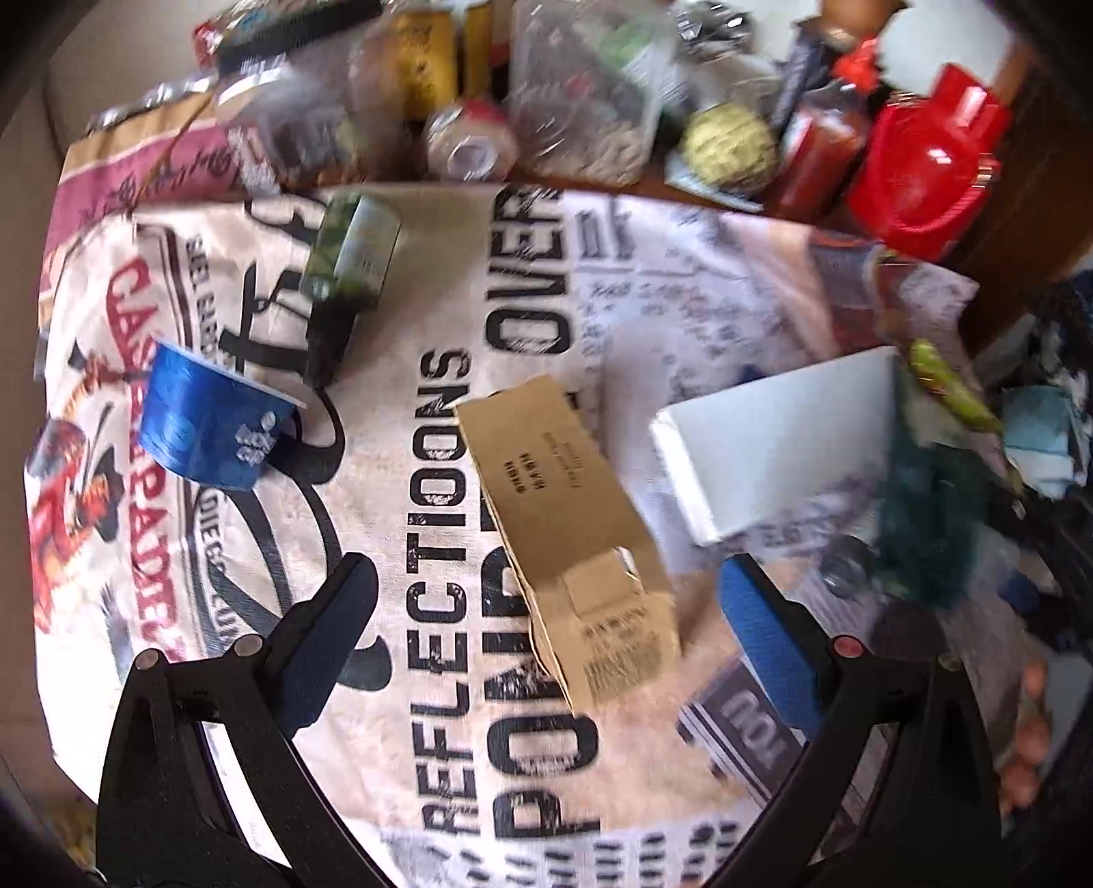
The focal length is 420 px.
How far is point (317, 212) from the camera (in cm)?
16.9
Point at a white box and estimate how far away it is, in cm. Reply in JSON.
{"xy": [779, 437], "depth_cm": 14.1}
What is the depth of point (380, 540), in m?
0.148
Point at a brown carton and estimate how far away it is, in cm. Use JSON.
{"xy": [566, 539], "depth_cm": 11.6}
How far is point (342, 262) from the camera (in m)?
0.152
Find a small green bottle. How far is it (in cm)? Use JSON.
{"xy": [352, 248], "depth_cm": 15.3}
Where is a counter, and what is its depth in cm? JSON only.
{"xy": [437, 785], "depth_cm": 11.4}
